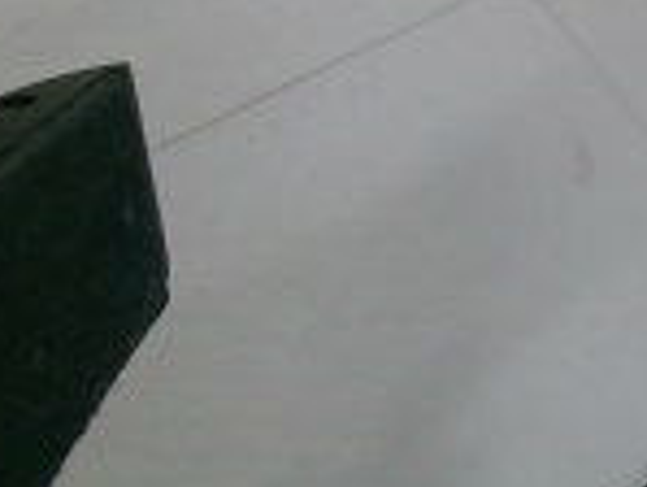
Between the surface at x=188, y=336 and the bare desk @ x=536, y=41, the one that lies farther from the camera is the bare desk @ x=536, y=41.
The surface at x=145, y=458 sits 16.9 centimetres from the camera.
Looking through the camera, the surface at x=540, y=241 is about 19.1 centimetres away.
